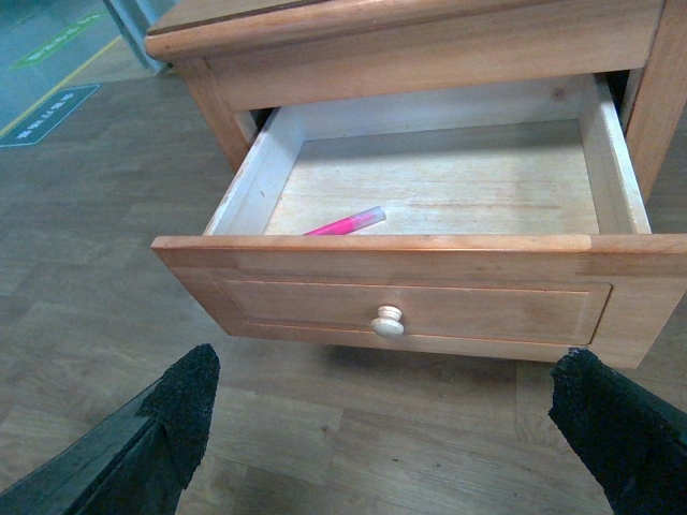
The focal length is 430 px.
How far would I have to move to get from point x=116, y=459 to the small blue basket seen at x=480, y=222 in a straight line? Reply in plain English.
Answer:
I don't see the small blue basket anywhere in the frame.
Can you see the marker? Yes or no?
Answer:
Yes.
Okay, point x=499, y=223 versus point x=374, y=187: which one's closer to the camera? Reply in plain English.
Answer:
Point x=499, y=223.
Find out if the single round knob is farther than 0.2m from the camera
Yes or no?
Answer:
Yes.
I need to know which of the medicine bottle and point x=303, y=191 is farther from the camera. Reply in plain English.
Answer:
The camera can't see the medicine bottle from here.
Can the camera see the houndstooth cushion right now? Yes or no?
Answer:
No.
